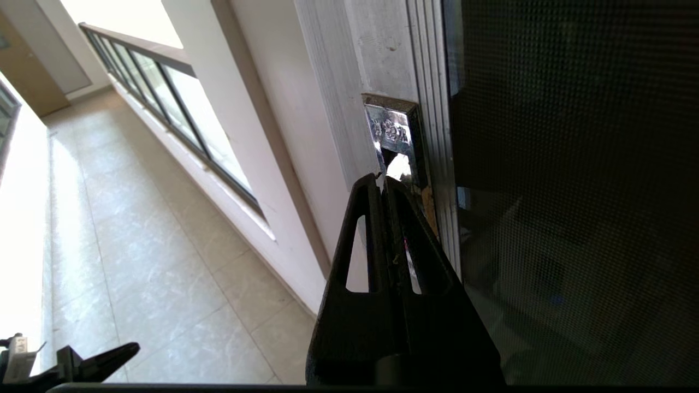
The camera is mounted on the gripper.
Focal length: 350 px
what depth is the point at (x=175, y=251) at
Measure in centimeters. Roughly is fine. ~244 centimeters
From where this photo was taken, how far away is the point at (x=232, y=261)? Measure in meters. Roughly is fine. ~2.21 meters
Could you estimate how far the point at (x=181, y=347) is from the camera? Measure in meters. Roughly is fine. ~1.84 meters
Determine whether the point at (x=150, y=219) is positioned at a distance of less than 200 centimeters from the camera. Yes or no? no
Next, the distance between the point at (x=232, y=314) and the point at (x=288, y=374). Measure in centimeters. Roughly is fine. ~53 centimeters
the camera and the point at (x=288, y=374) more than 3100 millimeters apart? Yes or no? no
